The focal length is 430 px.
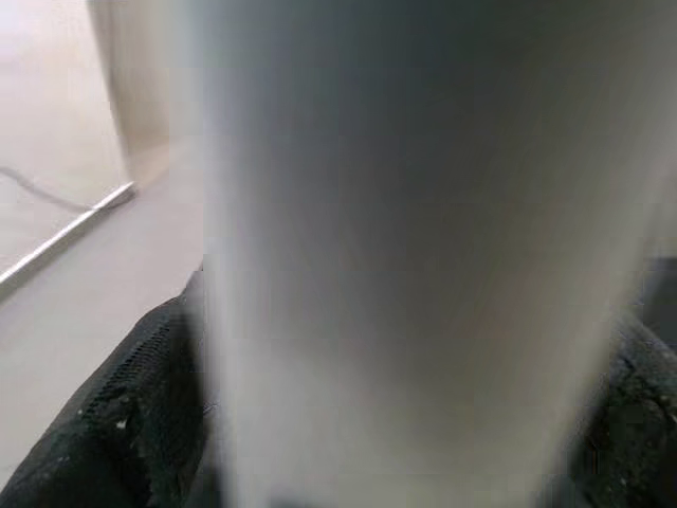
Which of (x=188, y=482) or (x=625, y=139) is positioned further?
(x=188, y=482)

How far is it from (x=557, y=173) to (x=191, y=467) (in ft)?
0.223

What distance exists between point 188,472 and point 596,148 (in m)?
0.072

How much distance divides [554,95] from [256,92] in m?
0.030

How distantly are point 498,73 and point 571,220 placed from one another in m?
0.019

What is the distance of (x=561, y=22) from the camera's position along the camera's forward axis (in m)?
0.038

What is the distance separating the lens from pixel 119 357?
0.065m

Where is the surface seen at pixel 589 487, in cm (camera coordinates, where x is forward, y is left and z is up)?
(6.7, -3.9, -3.7)

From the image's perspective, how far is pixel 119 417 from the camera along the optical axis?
0.058 meters

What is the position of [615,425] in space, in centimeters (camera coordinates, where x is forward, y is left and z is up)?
(6.2, -4.0, -2.5)

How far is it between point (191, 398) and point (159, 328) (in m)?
0.012

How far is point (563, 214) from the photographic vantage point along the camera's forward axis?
1.83 inches

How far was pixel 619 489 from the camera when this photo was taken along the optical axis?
0.063 meters

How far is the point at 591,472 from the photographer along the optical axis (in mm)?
67

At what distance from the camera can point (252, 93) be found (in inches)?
1.77

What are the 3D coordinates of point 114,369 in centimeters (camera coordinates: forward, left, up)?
(6.2, 3.3, -1.7)

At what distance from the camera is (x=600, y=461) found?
6.5 centimetres

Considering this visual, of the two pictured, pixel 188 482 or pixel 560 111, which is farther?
pixel 188 482

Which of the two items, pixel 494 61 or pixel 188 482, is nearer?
pixel 494 61

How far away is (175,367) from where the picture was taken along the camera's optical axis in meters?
0.065
